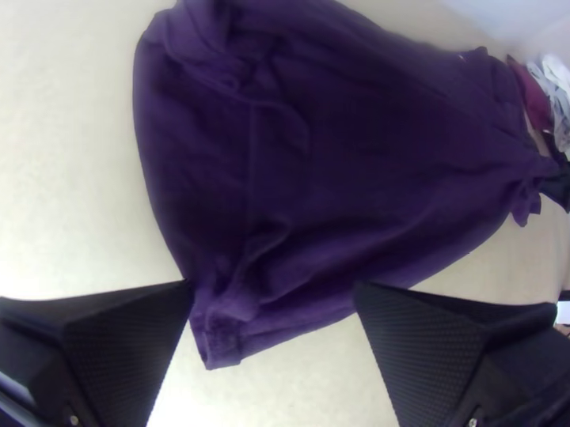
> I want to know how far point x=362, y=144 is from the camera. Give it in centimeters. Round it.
That's 16 centimeters.
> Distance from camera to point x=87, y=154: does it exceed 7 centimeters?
yep
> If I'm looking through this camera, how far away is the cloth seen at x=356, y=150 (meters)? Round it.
It's roughly 0.15 meters from the lens.
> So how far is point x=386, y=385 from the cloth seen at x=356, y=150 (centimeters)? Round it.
About 12 centimeters.
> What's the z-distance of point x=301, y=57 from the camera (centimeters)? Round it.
Close to 15 centimeters.
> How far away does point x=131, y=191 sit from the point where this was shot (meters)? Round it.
Its depth is about 0.13 meters.
